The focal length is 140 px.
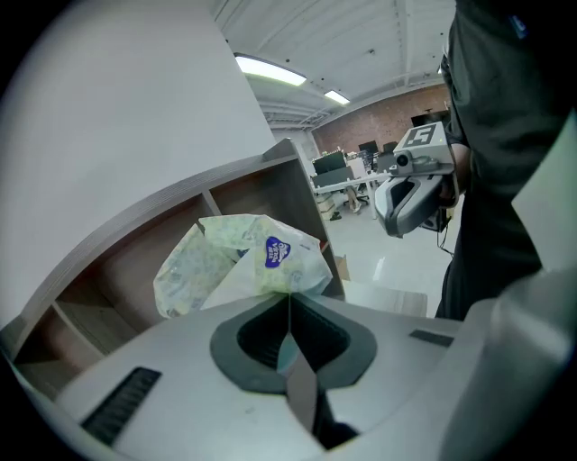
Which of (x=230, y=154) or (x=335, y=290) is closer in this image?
(x=230, y=154)

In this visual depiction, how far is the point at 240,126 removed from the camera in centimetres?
35.2

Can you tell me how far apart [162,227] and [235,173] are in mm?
199

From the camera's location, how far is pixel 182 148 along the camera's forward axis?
0.815 feet

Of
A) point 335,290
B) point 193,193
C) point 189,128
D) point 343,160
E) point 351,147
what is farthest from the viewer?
point 351,147

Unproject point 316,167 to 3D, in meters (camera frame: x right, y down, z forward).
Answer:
(0.548, -1.206, 2.484)

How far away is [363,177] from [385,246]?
3.951ft

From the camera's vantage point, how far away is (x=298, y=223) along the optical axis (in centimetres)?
47.1

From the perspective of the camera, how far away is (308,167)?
4568 mm

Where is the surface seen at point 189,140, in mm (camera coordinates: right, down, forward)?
(-246, -219, 258)

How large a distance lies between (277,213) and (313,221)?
0.401ft

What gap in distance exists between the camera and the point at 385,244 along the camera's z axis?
1.720 m

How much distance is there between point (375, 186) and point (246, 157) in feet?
10.538

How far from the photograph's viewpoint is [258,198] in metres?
0.400

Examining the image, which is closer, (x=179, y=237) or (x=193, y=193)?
(x=193, y=193)

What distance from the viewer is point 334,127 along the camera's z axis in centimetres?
424.9

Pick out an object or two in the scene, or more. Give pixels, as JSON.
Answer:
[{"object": "blue label", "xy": [276, 252]}]

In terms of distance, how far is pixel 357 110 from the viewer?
3.539m
